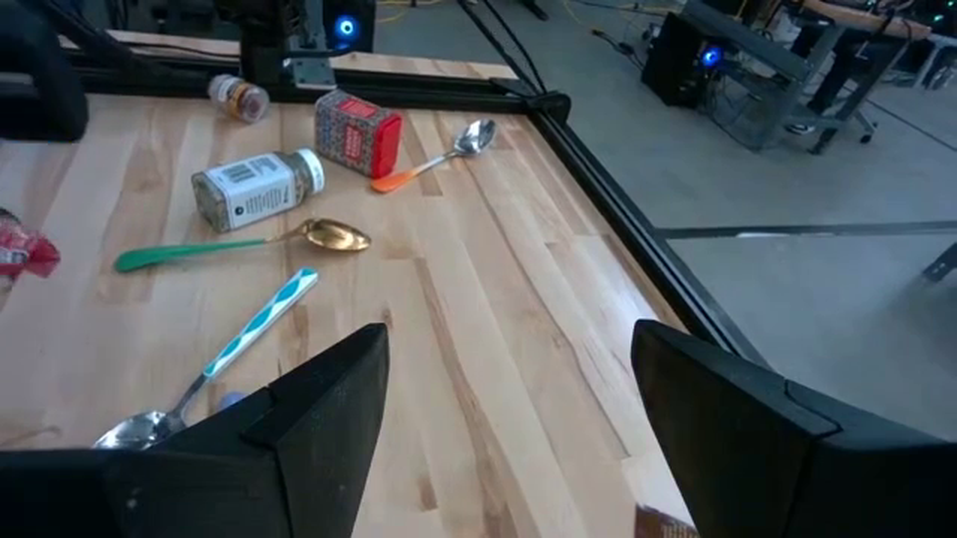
Assuming x increases rightward, does the small bottle at (237, 96) have a smaller x-coordinate than the image's centre pixel?
Answer: yes
Which side of the photo is the small bottle at (237, 96) not on, left or right?
Answer: right
